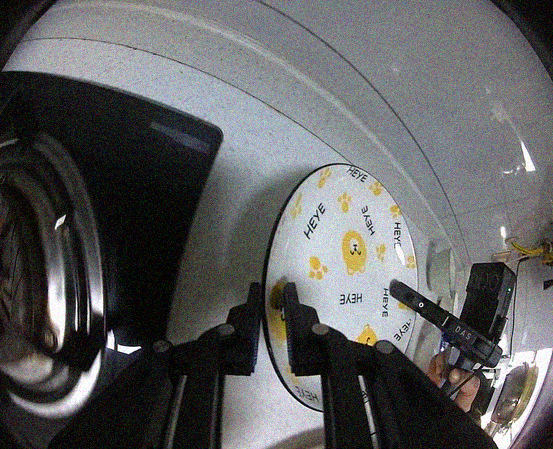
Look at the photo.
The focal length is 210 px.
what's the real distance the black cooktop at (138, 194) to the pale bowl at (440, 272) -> 56.5 cm
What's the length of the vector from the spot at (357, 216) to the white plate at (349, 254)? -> 4.1 cm
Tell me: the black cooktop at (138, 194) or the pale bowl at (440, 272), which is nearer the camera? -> the black cooktop
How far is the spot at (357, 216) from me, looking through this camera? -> 20.1 cm
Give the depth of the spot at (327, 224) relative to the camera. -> 17.9 cm
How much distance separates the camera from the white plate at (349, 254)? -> 18.9 cm
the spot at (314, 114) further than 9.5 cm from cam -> yes
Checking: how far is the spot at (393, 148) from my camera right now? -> 23.1 cm
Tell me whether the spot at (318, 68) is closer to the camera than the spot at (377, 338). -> yes
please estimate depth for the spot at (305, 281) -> 15.7 cm
